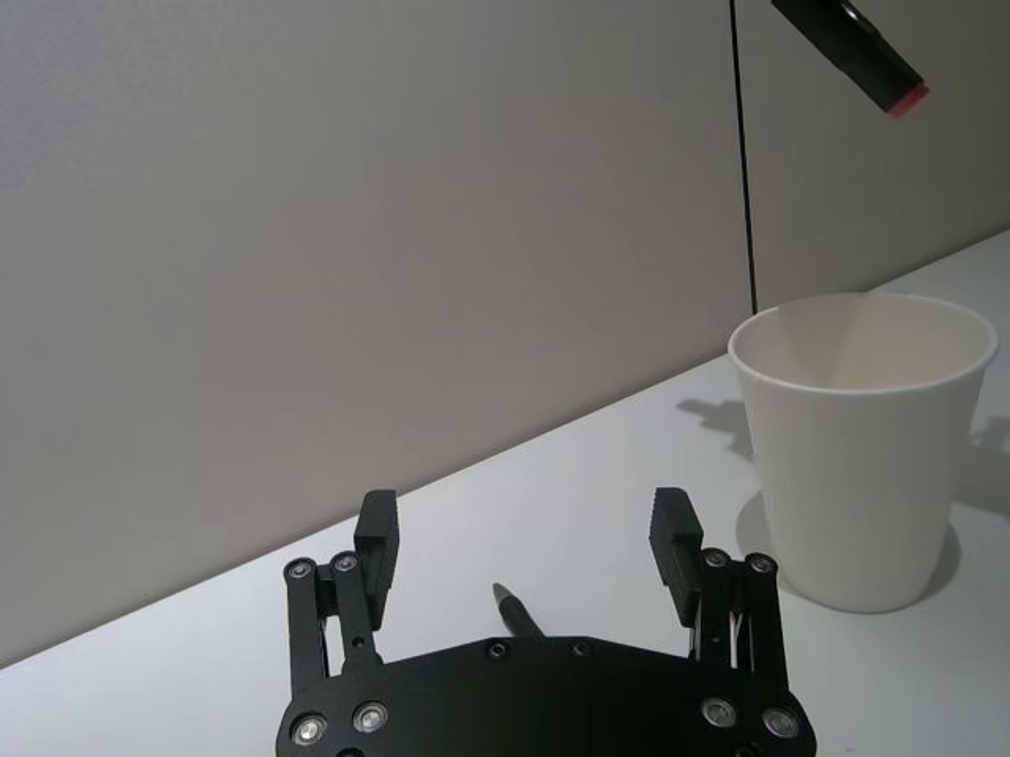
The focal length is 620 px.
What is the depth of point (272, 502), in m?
0.39
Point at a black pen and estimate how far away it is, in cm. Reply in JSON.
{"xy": [516, 619], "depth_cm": 29.2}
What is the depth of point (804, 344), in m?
0.27
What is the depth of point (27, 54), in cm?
27.6
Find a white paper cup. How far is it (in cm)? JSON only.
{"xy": [854, 477], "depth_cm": 21.6}
